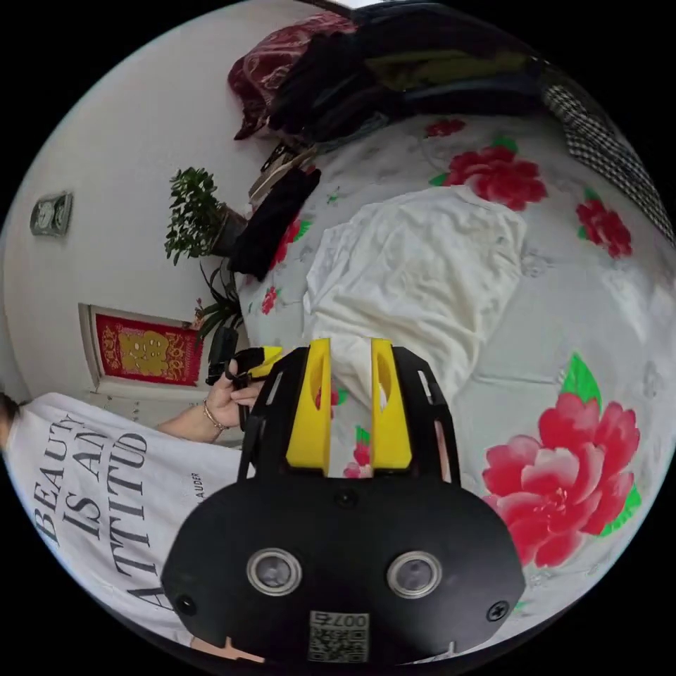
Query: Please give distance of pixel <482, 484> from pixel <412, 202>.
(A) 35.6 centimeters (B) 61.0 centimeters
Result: (A) 35.6 centimeters
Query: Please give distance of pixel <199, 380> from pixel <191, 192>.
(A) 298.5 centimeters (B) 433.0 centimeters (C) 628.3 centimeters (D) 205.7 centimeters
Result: (D) 205.7 centimeters
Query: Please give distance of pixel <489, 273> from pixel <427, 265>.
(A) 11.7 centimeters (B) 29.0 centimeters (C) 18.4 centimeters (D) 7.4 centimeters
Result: (D) 7.4 centimeters
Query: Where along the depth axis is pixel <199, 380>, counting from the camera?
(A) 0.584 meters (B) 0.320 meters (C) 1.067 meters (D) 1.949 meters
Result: (D) 1.949 meters
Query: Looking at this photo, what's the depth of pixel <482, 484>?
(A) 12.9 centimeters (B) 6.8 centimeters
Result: (A) 12.9 centimeters
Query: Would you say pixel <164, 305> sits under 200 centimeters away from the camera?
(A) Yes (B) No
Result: (A) Yes
